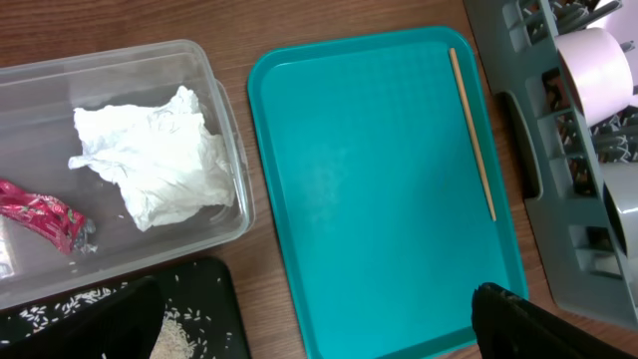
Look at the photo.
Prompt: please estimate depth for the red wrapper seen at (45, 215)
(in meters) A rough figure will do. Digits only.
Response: 0.32

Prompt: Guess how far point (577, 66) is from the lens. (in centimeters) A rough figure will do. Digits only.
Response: 35

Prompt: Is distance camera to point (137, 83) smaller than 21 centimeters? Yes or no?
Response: no

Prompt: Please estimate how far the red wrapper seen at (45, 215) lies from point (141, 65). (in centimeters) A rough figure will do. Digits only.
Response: 18

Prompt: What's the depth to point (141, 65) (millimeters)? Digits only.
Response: 294

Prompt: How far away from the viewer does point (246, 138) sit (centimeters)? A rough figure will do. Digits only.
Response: 39

